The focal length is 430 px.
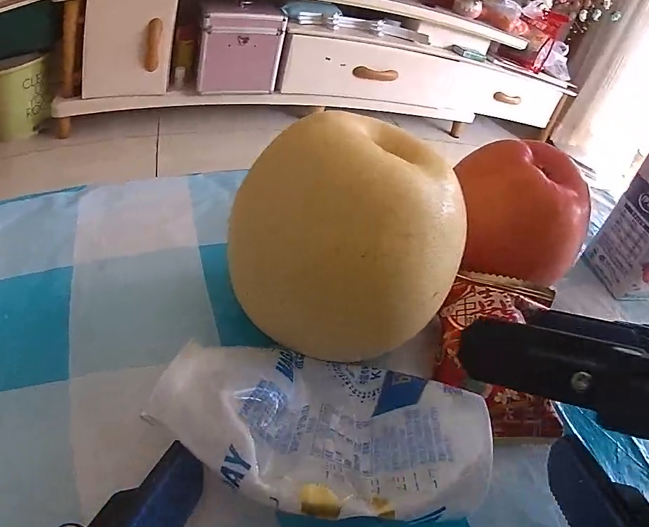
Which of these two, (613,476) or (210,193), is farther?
(210,193)

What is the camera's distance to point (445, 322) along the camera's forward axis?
0.153 meters

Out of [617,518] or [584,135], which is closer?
[617,518]

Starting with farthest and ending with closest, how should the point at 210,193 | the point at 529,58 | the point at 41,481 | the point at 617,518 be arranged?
1. the point at 529,58
2. the point at 210,193
3. the point at 41,481
4. the point at 617,518

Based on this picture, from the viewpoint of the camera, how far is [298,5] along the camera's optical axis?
107.9cm

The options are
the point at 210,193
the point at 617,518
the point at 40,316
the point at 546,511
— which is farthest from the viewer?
the point at 210,193

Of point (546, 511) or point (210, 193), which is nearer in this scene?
point (546, 511)

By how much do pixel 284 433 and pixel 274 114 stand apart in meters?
1.332

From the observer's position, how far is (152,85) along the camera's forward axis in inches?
40.90

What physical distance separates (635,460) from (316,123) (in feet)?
0.603

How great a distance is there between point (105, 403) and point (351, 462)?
0.263ft

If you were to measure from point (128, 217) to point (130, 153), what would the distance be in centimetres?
98.3

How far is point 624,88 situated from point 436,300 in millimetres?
1835

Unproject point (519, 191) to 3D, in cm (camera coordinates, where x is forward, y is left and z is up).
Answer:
(16.1, -7.8, 3.1)

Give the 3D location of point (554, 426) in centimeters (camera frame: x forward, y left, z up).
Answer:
(13.2, -8.3, -5.8)

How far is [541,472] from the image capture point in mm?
128

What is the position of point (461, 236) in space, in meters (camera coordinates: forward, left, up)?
(0.130, -0.043, 0.009)

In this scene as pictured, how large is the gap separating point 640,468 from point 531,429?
0.069 m

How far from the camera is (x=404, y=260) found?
11.2 centimetres

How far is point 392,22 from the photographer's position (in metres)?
1.184

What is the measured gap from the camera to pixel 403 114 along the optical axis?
1.501 m

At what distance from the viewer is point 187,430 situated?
9.9 centimetres

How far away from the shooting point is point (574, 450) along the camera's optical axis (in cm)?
8.4
